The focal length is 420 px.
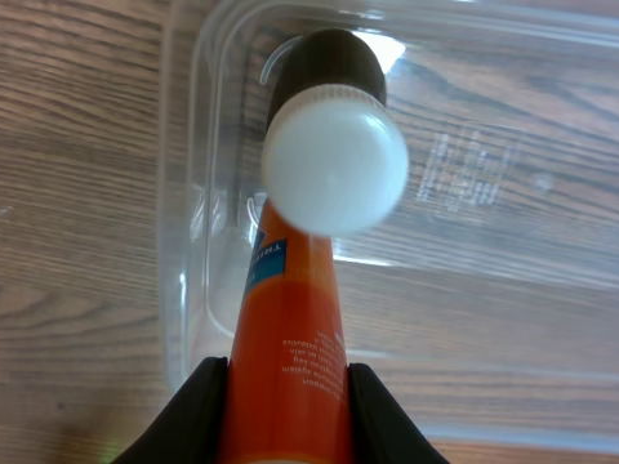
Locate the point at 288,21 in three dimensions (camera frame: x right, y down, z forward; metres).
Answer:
(-0.009, -0.088, 0.174)

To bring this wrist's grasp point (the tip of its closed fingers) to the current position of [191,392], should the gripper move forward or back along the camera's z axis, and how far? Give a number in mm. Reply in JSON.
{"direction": "back", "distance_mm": 21}

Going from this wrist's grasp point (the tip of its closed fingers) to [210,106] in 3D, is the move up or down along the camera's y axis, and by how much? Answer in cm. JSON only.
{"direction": "up", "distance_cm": 9.1}

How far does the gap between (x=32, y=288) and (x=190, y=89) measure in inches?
5.71

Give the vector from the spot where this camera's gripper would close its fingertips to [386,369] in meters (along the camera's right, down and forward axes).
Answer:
(0.055, 0.053, 0.172)

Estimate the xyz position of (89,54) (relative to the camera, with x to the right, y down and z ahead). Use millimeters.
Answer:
(-95, -76, 174)

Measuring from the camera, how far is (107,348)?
24.7 cm

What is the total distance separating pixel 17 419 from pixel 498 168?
337 mm

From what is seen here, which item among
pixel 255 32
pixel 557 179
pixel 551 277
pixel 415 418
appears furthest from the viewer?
pixel 415 418

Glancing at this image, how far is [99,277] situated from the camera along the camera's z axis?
224mm

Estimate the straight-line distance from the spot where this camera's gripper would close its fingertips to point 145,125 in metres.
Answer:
0.143

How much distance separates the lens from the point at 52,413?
0.884ft

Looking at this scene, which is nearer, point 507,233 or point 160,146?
point 160,146

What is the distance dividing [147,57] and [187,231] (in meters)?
0.085

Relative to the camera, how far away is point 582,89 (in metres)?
0.195

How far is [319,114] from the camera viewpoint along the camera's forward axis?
0.077m

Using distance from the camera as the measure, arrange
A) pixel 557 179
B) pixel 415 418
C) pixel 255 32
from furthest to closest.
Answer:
pixel 415 418, pixel 557 179, pixel 255 32

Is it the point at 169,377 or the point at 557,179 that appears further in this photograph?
the point at 169,377

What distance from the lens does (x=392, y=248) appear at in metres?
0.227

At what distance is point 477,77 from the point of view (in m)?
0.190

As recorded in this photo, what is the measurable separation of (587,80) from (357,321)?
0.536ft

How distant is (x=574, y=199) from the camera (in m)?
0.220

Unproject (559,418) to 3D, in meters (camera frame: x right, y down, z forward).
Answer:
(0.173, 0.129, 0.298)

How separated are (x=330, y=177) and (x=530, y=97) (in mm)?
157

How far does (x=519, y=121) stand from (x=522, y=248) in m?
0.070

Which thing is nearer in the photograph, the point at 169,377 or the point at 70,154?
the point at 70,154

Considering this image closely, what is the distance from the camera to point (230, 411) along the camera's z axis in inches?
3.03
